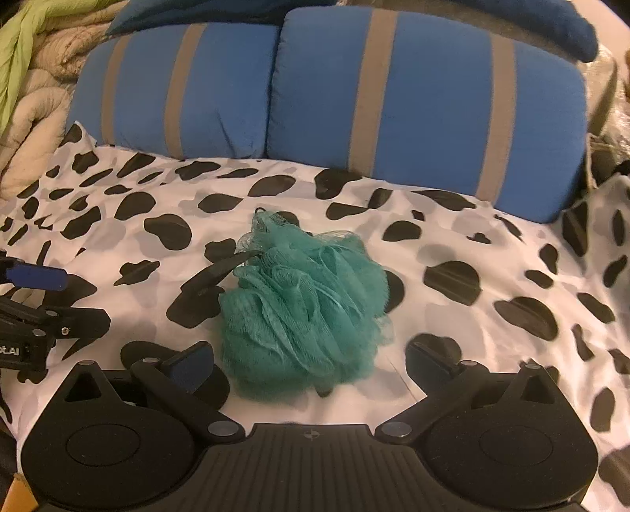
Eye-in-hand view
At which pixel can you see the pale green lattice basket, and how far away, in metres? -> not in frame
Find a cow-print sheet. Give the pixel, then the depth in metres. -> (491,284), 0.288 m
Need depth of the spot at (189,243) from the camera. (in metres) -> 0.354
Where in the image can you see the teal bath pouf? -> (303,310)
